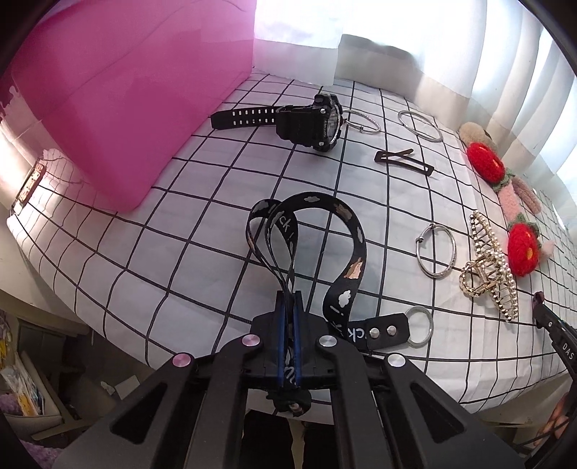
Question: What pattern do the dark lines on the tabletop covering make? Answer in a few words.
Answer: A grid of squares

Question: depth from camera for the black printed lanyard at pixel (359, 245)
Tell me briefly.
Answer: It's about 11.7 centimeters away.

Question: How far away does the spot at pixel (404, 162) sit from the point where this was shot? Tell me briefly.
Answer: Somewhere near 20.1 centimeters.

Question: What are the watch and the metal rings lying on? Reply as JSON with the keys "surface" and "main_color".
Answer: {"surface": "cloth-covered table", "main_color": "white"}

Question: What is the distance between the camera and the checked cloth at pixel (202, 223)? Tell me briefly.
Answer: It's about 15.7 centimeters away.

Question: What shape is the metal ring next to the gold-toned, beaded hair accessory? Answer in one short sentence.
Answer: It is a round, open hoop.

